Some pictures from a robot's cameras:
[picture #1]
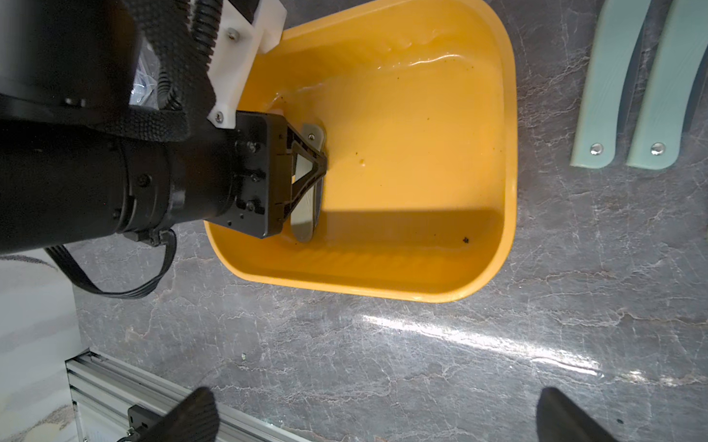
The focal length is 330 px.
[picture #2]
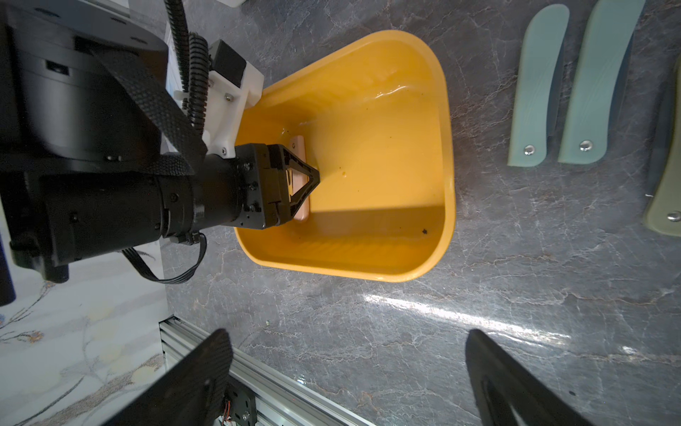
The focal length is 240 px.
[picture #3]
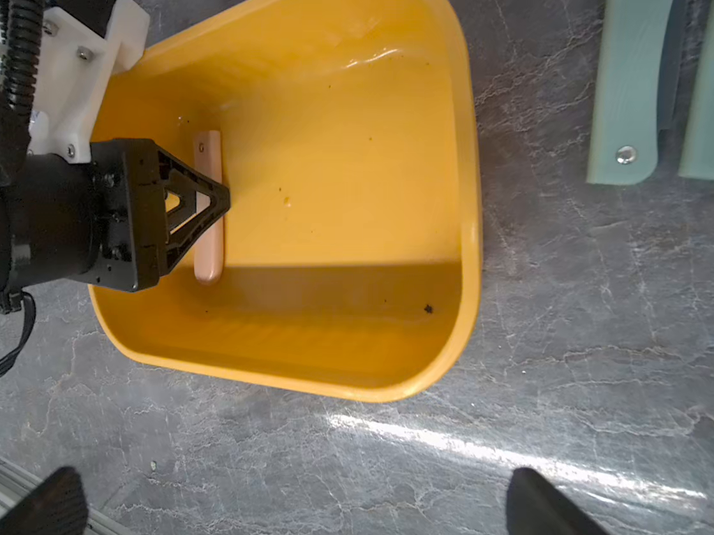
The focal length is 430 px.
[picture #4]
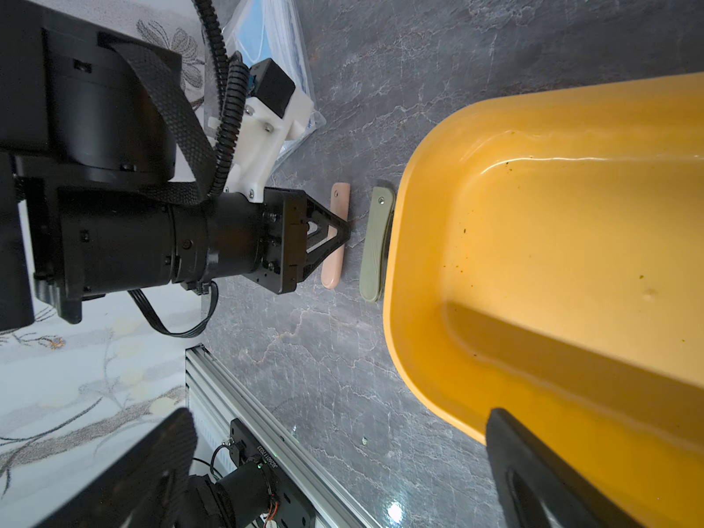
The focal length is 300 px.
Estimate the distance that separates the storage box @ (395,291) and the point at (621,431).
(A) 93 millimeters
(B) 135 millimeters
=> B
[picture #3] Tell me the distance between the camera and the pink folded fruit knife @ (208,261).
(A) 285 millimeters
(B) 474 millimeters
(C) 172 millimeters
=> A
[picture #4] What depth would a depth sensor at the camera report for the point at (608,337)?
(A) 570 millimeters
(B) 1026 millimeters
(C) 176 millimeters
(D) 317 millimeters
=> C
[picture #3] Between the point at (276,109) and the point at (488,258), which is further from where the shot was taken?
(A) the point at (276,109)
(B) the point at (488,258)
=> A
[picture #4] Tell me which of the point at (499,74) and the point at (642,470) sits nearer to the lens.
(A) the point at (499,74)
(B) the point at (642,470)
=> B
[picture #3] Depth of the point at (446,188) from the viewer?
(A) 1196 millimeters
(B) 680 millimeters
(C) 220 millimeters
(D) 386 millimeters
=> C
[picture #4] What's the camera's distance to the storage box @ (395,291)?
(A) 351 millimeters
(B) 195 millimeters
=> B
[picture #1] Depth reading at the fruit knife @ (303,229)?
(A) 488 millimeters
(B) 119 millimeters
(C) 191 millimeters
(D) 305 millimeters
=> D
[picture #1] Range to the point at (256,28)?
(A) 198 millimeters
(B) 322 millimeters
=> A
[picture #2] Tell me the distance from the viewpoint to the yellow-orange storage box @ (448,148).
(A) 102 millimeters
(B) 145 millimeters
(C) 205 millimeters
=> B
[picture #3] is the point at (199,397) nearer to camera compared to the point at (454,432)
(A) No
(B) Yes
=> A
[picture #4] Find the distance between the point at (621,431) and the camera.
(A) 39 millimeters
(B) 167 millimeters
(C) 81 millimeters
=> B
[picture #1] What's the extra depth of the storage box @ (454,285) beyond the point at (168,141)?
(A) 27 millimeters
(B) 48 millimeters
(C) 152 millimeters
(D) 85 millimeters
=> A
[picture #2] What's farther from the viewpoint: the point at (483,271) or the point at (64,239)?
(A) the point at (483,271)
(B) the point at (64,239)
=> A
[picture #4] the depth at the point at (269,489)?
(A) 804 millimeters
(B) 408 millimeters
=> B
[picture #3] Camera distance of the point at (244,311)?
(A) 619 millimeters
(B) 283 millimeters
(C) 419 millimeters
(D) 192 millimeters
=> B
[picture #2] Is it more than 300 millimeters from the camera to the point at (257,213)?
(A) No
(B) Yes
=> A
